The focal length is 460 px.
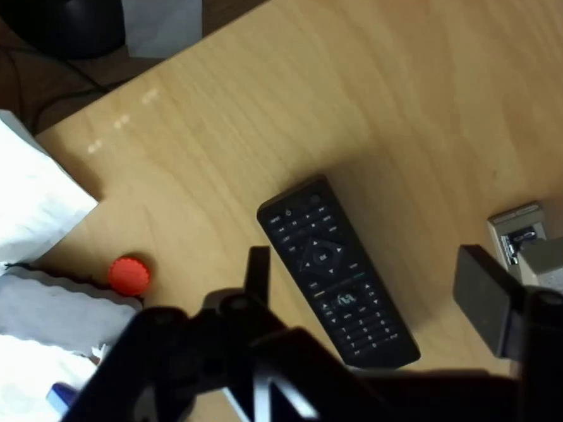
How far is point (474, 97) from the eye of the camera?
308 millimetres

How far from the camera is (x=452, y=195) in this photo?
329 millimetres

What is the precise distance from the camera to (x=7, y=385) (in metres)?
0.392

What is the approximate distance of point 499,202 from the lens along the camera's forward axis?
33.0 centimetres

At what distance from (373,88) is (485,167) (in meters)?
0.097

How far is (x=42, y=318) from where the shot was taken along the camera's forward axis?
0.349 metres

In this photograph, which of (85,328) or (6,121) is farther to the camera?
(85,328)

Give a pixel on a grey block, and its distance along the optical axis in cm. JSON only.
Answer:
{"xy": [60, 310], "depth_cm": 34.8}

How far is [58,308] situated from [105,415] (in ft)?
0.982

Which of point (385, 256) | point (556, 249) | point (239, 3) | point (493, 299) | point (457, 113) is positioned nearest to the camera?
point (493, 299)

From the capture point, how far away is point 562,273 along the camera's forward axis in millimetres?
281

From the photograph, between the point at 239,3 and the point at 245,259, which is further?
the point at 239,3

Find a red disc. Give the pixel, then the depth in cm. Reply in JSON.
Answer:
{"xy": [129, 276], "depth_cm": 35.5}

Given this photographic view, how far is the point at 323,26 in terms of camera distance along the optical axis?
0.298 metres

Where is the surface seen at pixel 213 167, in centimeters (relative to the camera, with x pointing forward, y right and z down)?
(33.0, -4.9, -3.1)

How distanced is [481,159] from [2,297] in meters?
0.358

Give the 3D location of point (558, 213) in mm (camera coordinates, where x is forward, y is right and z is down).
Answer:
(330, 197, 2)

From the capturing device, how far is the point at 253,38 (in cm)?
30.2

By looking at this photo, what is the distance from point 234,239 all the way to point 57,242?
0.137 meters
